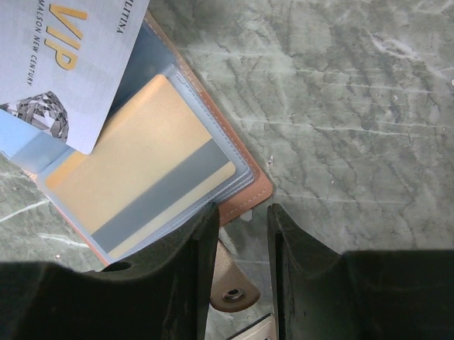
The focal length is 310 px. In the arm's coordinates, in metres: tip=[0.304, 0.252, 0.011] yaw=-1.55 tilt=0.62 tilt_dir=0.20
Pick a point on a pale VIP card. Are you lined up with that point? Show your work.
Pale VIP card: pixel (67, 41)
Where the gripper would land if lowered vertically: (247, 204)
Offset right in the image ≈ -0.066 m
Offset up in the image ≈ 0.072 m
Image right, in the arm's axes = (cos(yaw), sin(yaw)) = (cos(-1.55), sin(-1.55)) = (0.021, -1.000)
Image up, in the arm's axes = (-sin(yaw), cos(yaw)) = (1.000, 0.021)
Move = offset right · image right + offset up · image up = -0.066 · (0.021, -1.000) + 0.072 · (1.000, 0.021) = (0.071, 0.068) m
New position = tip + move = (0.304, 0.252) + (0.071, 0.068) = (0.375, 0.320) m
Distance to move = √(0.071² + 0.068²) = 0.098 m
Lined up (within 0.02 m)? 0.098 ≥ 0.02, so no
